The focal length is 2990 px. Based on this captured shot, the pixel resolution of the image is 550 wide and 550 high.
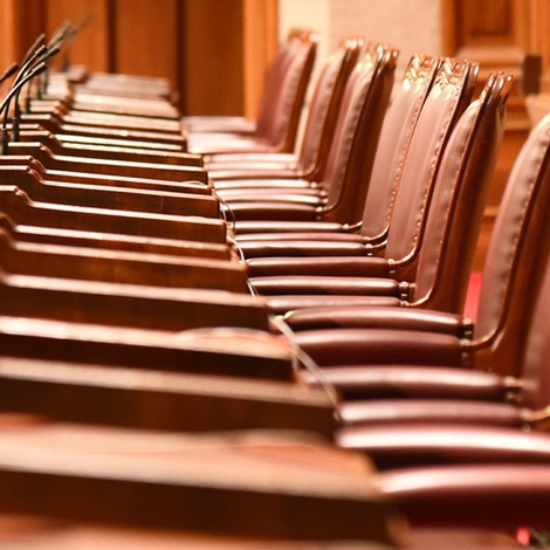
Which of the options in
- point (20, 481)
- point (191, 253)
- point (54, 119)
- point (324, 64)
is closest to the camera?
point (20, 481)

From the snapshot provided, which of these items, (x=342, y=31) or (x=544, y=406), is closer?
(x=544, y=406)

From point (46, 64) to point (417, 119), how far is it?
2518 millimetres

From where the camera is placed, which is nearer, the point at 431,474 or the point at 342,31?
the point at 431,474

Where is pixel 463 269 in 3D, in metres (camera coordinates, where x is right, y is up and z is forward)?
(0.36, 0.01, 5.76)

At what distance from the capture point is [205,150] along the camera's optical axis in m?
10.9

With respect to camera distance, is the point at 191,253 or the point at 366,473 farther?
the point at 191,253

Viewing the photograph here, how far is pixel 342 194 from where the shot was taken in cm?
820

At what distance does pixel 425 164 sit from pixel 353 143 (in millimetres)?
2100

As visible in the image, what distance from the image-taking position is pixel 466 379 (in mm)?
4546

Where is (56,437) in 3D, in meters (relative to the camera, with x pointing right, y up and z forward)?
(-0.17, -0.13, 2.35)

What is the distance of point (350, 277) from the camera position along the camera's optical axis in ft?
20.5

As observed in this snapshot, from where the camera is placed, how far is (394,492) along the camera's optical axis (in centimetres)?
330

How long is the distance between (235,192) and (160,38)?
814 centimetres

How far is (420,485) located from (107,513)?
1227mm

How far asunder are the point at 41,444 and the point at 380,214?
16.3 feet

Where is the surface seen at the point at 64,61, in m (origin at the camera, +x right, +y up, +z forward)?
(-1.00, 1.02, 14.30)

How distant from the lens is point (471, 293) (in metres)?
12.4

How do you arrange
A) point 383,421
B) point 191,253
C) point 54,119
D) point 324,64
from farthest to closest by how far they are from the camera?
1. point 324,64
2. point 54,119
3. point 191,253
4. point 383,421

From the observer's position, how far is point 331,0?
564 inches

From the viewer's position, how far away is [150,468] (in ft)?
7.19

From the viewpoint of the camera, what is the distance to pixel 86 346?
3.28 meters

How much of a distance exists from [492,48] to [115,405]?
37.3 feet
